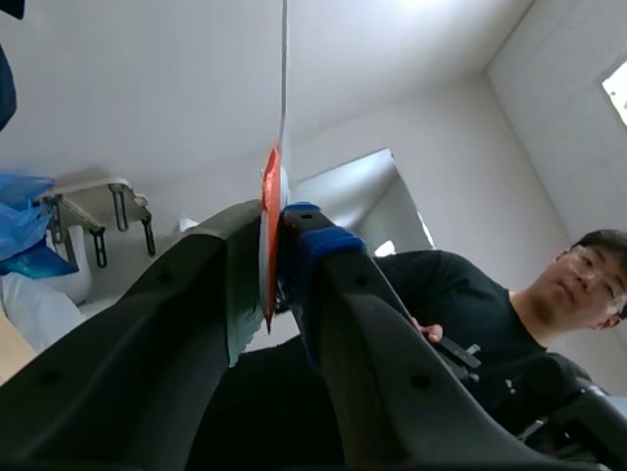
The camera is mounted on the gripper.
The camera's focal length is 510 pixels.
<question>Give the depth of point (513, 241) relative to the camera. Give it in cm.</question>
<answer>Its depth is about 260.3 cm.</answer>
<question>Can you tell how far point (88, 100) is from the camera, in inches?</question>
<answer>Somewhere near 65.4 in.</answer>
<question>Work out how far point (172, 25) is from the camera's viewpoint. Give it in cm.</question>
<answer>Around 145.0 cm.</answer>
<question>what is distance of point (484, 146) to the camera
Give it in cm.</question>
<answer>About 262.6 cm from the camera.</answer>
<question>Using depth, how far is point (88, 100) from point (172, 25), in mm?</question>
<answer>It's about 428 mm.</answer>
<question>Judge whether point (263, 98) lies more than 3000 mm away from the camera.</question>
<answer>No</answer>
